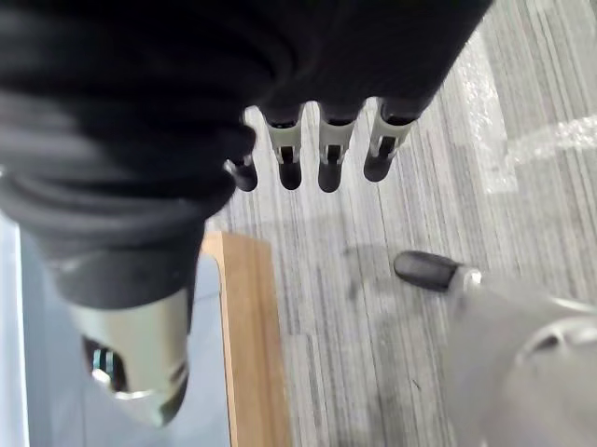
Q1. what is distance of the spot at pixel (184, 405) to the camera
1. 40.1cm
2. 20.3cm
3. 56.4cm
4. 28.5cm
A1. 1. 40.1cm

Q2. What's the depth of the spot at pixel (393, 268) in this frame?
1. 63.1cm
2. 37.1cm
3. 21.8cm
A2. 1. 63.1cm

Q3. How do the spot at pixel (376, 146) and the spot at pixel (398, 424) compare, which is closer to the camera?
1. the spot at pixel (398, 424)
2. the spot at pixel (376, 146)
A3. 2. the spot at pixel (376, 146)

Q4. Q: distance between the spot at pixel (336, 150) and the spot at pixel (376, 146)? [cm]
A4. 2.1cm

